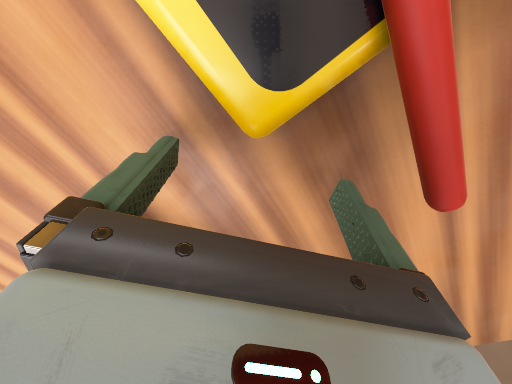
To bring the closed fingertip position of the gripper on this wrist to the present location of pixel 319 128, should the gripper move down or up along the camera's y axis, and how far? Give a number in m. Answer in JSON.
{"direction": "up", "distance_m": 0.030}

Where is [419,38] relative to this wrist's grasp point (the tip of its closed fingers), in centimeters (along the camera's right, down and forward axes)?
(4.9, -3.4, -8.3)

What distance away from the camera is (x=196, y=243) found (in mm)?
61

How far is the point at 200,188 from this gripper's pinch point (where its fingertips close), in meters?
0.059

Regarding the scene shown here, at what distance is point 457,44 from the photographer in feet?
0.402

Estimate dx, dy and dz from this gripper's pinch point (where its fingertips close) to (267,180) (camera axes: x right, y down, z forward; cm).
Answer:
(0.7, 0.5, 2.4)

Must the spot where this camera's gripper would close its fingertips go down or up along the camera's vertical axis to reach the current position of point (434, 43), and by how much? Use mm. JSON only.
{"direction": "up", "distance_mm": 33}

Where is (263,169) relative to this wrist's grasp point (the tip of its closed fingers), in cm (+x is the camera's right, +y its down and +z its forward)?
(0.3, -0.3, 1.9)

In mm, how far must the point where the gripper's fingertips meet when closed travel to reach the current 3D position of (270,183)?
28

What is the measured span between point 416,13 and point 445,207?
84 mm

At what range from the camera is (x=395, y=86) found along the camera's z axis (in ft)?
0.444

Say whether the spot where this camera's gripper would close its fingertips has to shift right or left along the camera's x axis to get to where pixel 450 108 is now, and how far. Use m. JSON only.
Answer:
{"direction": "right", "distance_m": 0.068}

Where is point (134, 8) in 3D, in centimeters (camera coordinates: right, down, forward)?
(-6.6, -10.0, 12.0)

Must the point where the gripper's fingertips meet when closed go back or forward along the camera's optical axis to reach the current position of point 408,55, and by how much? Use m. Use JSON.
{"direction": "back", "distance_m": 0.078}

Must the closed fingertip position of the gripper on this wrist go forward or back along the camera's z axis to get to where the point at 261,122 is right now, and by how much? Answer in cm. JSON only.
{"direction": "back", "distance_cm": 5.1}

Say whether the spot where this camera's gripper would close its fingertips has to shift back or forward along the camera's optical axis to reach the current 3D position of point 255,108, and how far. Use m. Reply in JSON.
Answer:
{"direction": "back", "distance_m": 0.054}

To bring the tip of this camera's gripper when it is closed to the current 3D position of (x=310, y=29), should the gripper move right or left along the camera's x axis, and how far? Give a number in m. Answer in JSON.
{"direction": "right", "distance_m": 0.018}

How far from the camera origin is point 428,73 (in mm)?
74
